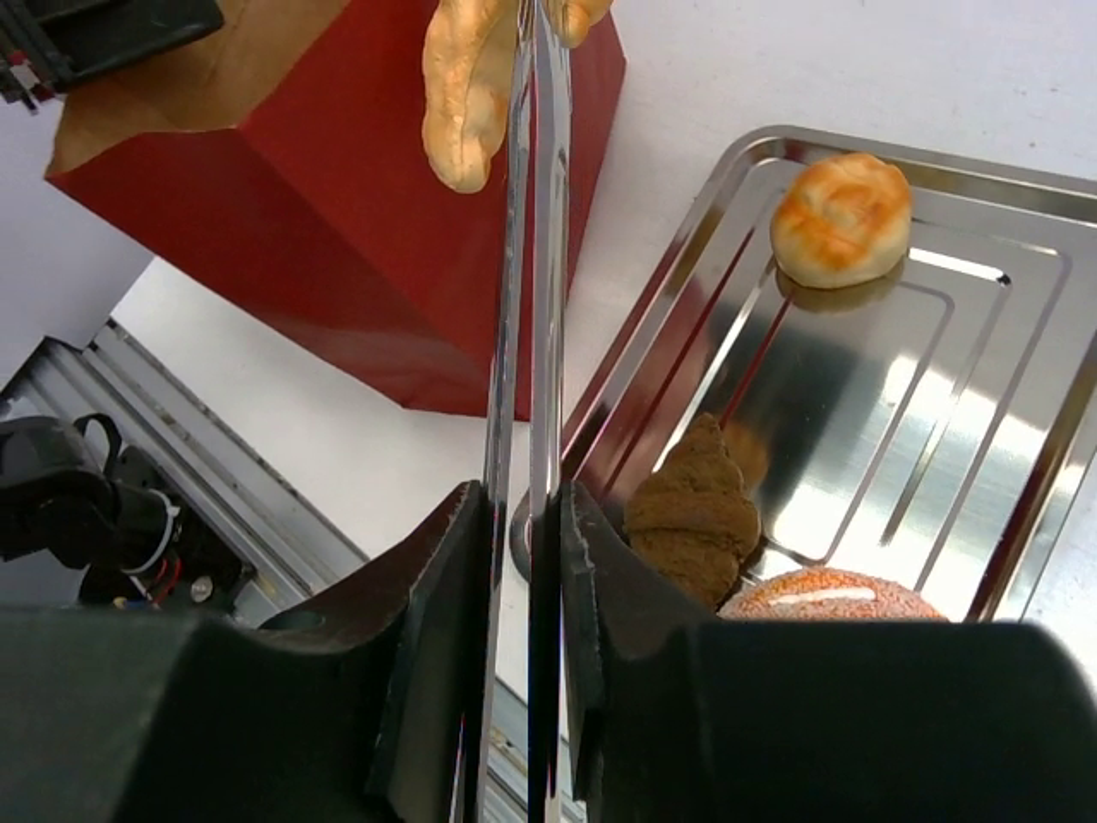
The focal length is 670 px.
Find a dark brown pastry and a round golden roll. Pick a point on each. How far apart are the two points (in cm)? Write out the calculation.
Dark brown pastry: at (691, 518), depth ~ 34.1 cm
Round golden roll: at (840, 230), depth ~ 37.9 cm
Offset in the image plane ~ 18.3 cm
Depth offset = 37.9 - 34.1 = 3.8 cm
Straight-line distance = sqrt(offset in the image plane**2 + depth offset**2) = sqrt(18.3**2 + 3.8**2) = 18.7 cm
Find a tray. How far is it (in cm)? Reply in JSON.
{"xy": [909, 415], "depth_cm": 37.1}
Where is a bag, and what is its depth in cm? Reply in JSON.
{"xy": [252, 153], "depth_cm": 24.2}
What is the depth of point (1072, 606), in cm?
31.4
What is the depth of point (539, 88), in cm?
15.6
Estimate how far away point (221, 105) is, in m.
0.362
